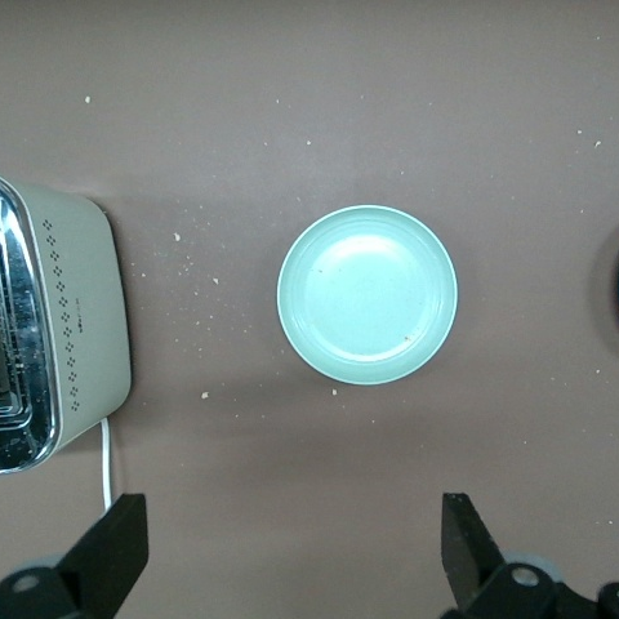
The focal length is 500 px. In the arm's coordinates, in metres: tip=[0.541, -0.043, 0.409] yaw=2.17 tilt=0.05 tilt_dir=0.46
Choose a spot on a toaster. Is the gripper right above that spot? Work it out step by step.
Toaster: at (18, 258)
Spot straight below the gripper: (321, 320)
Gap right in the picture ~ -0.230 m
Gap up in the picture ~ 0.078 m
Picture right, in the arm's axes = (cos(yaw), sin(yaw)) = (cos(2.17), sin(2.17)) = (-0.564, 0.826)
Picture up, in the arm's axes = (-sin(yaw), cos(yaw)) = (-0.826, -0.564)
Move = gap right * picture right + gap up * picture up = -0.230 * (-0.564, 0.826) + 0.078 * (-0.826, -0.564) = (0.065, -0.234) m
Target = tip + move = (0.541, -0.043) + (0.065, -0.234) = (0.606, -0.277) m
Distance to move = sqrt(0.065**2 + (-0.234)**2) = 0.243 m
Lined up (within 0.02 m)? 0.243 >= 0.02, so no
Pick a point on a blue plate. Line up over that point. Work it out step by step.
Blue plate: at (368, 289)
Spot straight below the gripper: (321, 320)
Gap right in the picture ~ 0.053 m
Gap up in the picture ~ 0.034 m
Picture right, in the arm's axes = (cos(yaw), sin(yaw)) = (cos(2.17), sin(2.17)) = (-0.564, 0.826)
Picture up, in the arm's axes = (-sin(yaw), cos(yaw)) = (-0.826, -0.564)
Move = gap right * picture right + gap up * picture up = 0.053 * (-0.564, 0.826) + 0.034 * (-0.826, -0.564) = (-0.058, 0.025) m
Target = tip + move = (0.541, -0.043) + (-0.058, 0.025) = (0.483, -0.018) m
Distance to move = sqrt((-0.058)**2 + 0.025**2) = 0.063 m
Lined up before the move (within 0.02 m)? 0.063 >= 0.02, so no
